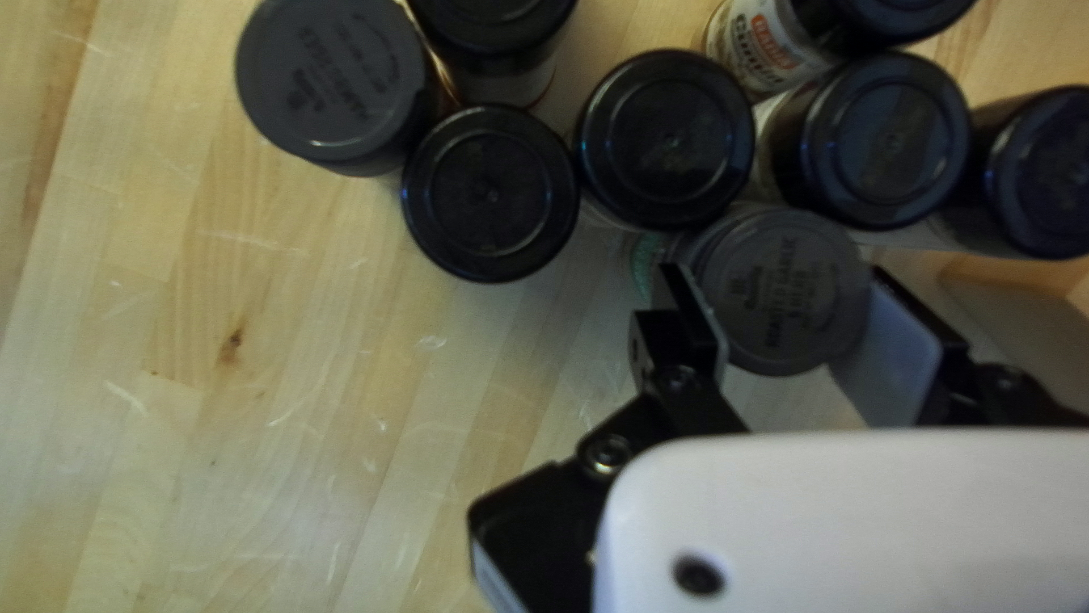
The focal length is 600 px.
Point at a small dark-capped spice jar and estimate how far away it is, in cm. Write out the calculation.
Pixel: (489, 190)
Opposite edges: (443, 267), (541, 122)
Size in pixels = sqrt((541 - 443)^2 + (267 - 122)^2) = 175 px
Actual size ≈ 4.3 cm
Distance = focal length * actual size / size in pixels = 600 * 4.3 / 175 = 14.7 cm
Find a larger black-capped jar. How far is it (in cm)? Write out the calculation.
Pixel: (334, 71)
Opposite edges: (238, 88), (439, 88)
Size in pixels = 439 - 238 = 201 px
Actual size ≈ 4.5 cm
Distance = focal length * actual size / size in pixels = 600 * 4.5 / 201 = 13.4 cm
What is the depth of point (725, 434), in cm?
9.9
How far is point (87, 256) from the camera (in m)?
0.25
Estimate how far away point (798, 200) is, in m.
0.16
